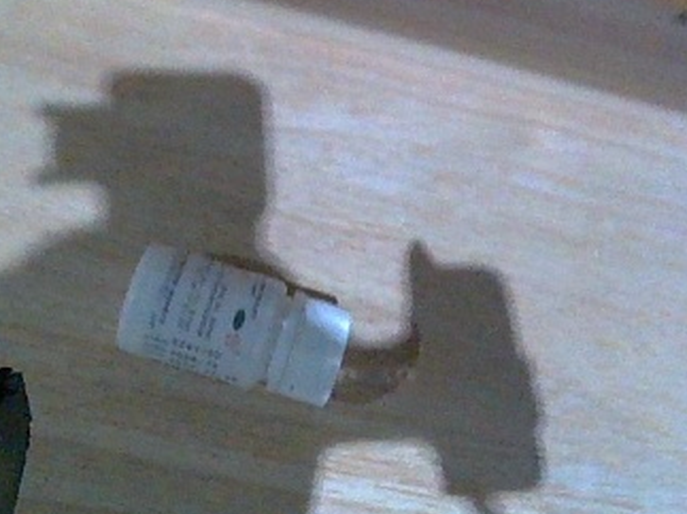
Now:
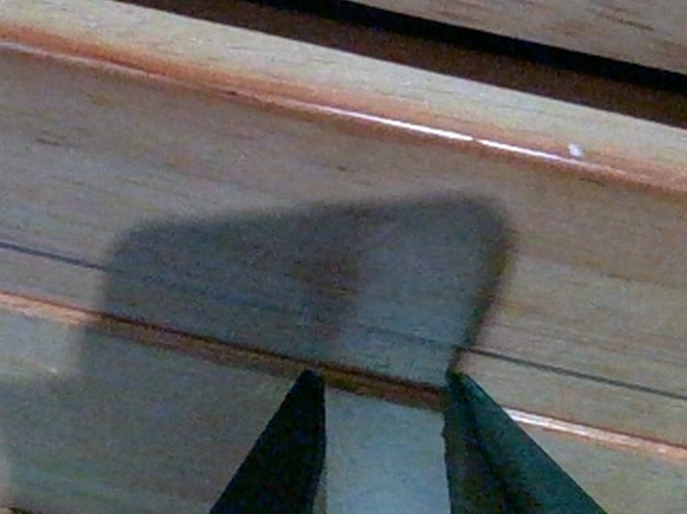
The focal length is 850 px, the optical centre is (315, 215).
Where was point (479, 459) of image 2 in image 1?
on the gripper
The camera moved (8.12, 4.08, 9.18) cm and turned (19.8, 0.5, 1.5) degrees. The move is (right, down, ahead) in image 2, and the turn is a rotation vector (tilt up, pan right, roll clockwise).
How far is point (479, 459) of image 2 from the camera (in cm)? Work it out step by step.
In image 1: it moves with the camera, so can't triangulate
Depth by eye ≈ 8.1 cm
